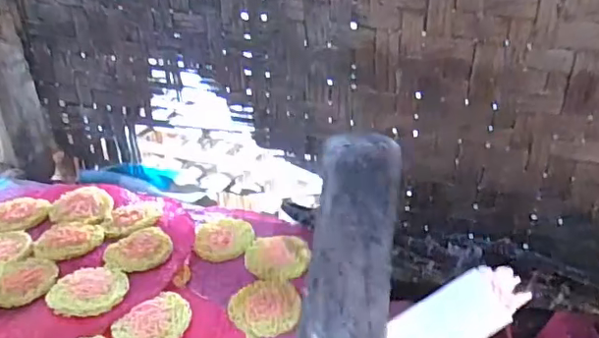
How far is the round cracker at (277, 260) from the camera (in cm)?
67.3
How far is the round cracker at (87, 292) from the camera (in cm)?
60.1
